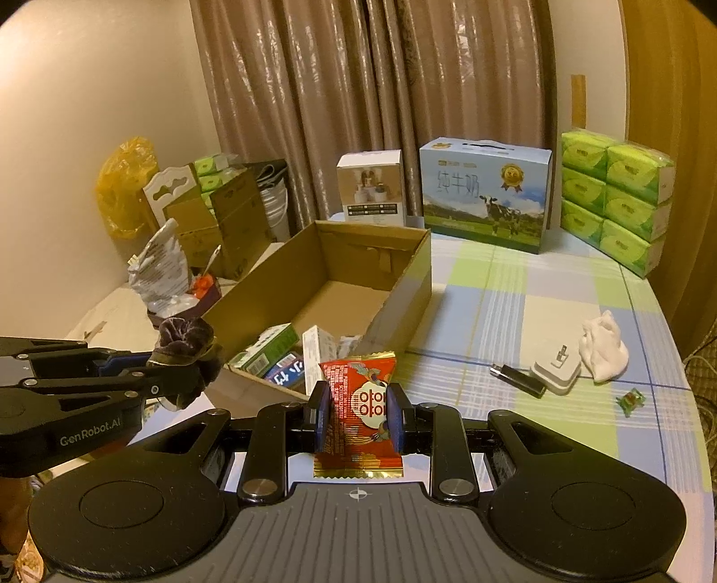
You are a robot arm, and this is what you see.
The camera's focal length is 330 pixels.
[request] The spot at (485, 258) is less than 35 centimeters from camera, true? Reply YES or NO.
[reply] NO
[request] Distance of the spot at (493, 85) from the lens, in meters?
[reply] 1.153 meters.
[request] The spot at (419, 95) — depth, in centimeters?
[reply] 128.7 centimeters from the camera.
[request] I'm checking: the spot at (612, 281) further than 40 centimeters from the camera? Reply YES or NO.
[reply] YES
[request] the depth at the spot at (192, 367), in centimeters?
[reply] Close to 18.1 centimeters.
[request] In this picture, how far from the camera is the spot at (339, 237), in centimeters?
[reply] Approximately 58.0 centimeters.
